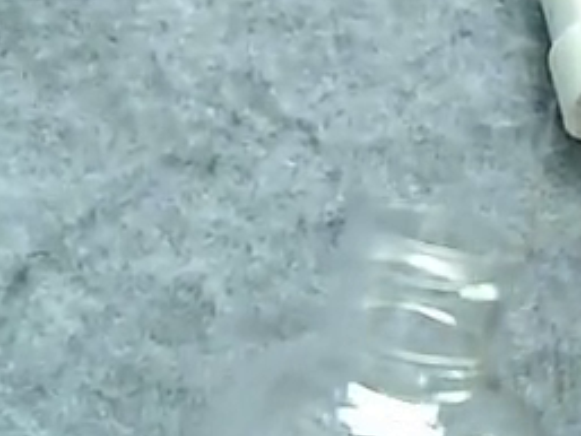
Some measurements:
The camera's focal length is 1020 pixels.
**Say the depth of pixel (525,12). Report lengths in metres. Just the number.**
0.230

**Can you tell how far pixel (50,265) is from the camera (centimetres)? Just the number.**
19.1

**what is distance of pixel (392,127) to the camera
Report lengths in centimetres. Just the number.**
21.2

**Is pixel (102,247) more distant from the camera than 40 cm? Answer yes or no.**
No.

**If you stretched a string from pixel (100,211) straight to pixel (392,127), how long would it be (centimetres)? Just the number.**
6.2

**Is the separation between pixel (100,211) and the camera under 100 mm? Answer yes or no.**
No.

